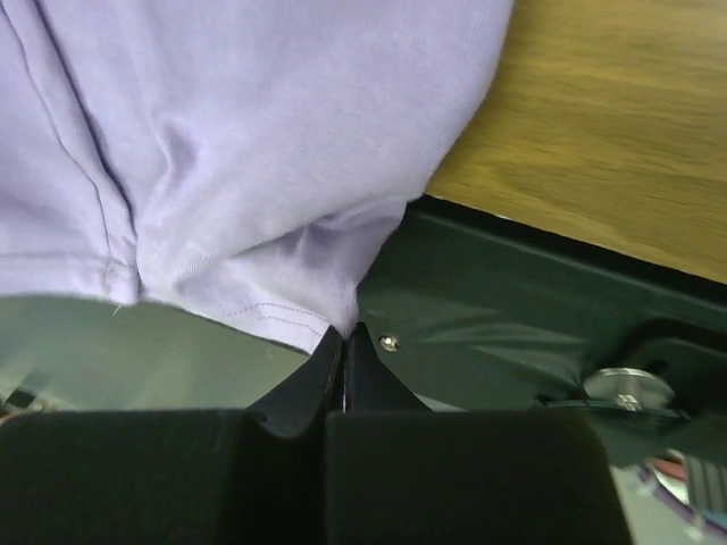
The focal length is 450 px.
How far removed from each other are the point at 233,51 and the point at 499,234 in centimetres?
9.6

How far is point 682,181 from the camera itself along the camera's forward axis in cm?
11.2

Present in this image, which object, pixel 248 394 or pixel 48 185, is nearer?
pixel 48 185

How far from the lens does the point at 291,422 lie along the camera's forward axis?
71 mm

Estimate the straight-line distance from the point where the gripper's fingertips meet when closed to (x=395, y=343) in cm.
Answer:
6.4

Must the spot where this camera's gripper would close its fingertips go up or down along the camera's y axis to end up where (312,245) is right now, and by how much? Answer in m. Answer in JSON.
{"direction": "up", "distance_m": 0.029}

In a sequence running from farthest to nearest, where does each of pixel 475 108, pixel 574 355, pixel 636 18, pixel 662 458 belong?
1. pixel 662 458
2. pixel 574 355
3. pixel 475 108
4. pixel 636 18

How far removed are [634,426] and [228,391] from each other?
0.25 m

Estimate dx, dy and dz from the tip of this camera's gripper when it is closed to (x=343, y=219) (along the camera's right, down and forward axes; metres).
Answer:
(-0.001, -0.037, -0.010)

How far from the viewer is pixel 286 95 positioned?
12.2cm

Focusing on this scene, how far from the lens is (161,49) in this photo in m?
0.13

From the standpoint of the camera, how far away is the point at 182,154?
5.84 inches

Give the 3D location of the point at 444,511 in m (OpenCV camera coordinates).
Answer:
(0.005, 0.016, 0.030)

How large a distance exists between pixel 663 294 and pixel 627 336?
0.96 inches

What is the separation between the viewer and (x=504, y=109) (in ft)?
0.37

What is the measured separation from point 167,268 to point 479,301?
11.8 centimetres

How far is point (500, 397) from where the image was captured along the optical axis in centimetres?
21.6

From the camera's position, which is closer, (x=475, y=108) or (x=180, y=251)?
(x=475, y=108)

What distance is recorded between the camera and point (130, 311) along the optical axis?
274 millimetres

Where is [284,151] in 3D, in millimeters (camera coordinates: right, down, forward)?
(-23, -35, 127)

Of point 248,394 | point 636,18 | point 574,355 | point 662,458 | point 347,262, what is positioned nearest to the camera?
point 636,18

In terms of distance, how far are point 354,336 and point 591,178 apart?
0.258ft

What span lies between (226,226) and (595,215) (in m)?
0.11

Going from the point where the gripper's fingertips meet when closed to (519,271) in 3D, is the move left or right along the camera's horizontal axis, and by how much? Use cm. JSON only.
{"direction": "right", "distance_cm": 5.8}

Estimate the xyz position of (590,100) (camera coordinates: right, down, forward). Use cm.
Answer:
(5.3, -4.1, 10.5)

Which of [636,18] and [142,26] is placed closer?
[636,18]

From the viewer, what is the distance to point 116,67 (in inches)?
5.56
